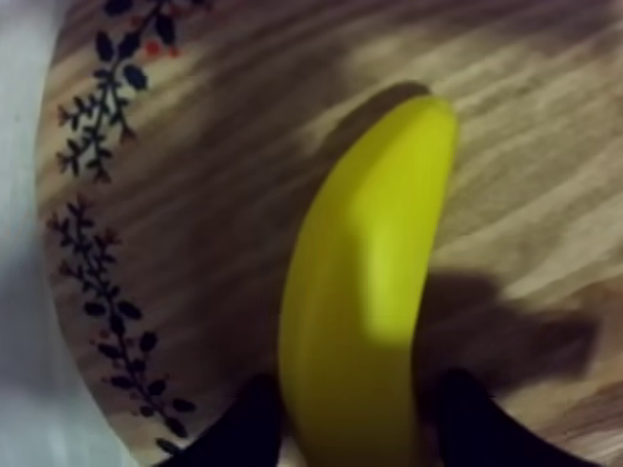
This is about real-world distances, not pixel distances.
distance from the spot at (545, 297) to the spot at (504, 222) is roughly 2.7 centimeters
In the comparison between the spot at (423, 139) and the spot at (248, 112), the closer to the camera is the spot at (423, 139).
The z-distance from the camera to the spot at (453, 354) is 13.5 centimeters.
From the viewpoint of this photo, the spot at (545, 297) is 12.6 centimeters away.
